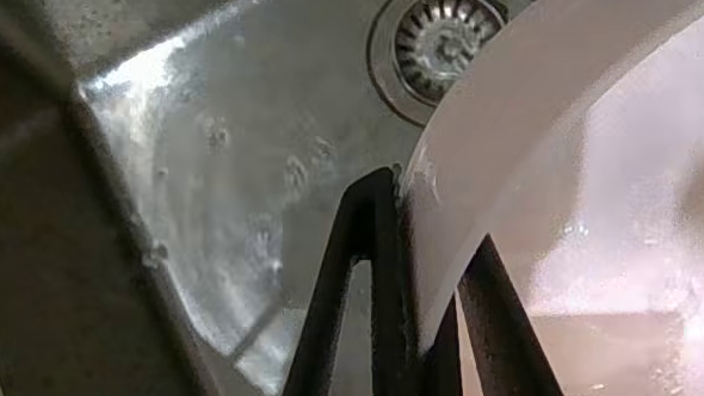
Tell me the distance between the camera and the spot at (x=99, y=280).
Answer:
39.9 cm
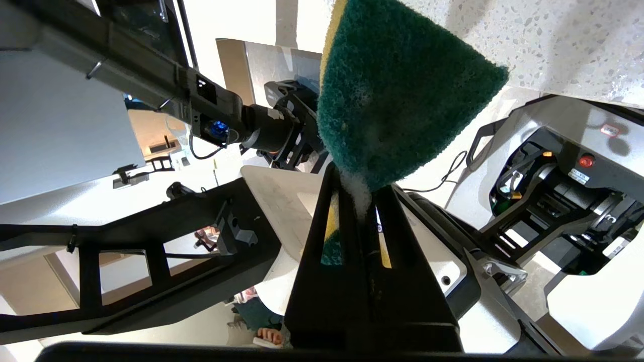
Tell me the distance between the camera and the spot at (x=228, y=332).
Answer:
385.5 cm
